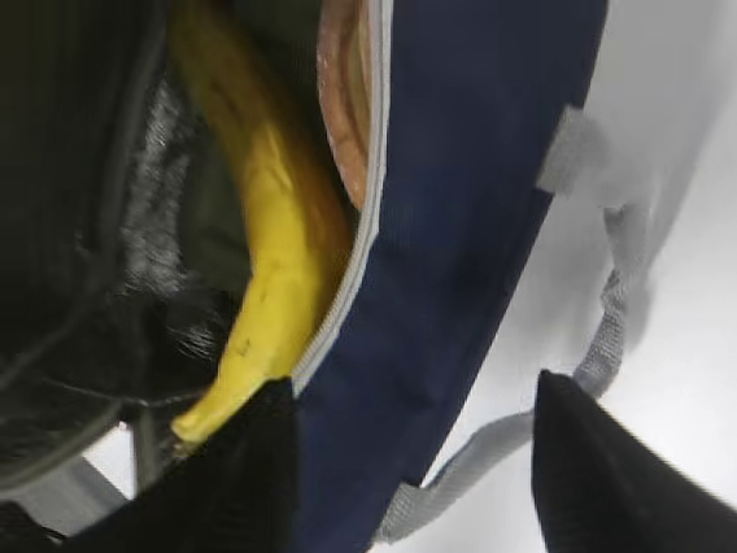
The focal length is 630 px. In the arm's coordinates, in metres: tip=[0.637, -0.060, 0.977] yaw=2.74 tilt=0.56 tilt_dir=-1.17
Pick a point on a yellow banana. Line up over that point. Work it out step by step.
Yellow banana: pixel (295, 220)
Going straight down, the gripper lands at: (572, 322)
Offset right in the picture: about -0.088 m
Offset up in the picture: about 0.046 m
Picture right, in the arm's axes = (cos(yaw), sin(yaw)) = (cos(2.74), sin(2.74)) = (-0.920, 0.391)
Picture up, in the arm's axes = (-sin(yaw), cos(yaw)) = (-0.391, -0.920)
Move = offset right * picture right + offset up * picture up = -0.088 * (-0.920, 0.391) + 0.046 * (-0.391, -0.920) = (0.063, -0.077) m
New position = tip + move = (0.637, -0.060) + (0.063, -0.077) = (0.700, -0.137) m
Length of the move = sqrt(0.063^2 + (-0.077)^2) = 0.099 m
Lined up before moving (within 0.02 m)? 0.099 >= 0.02, so no
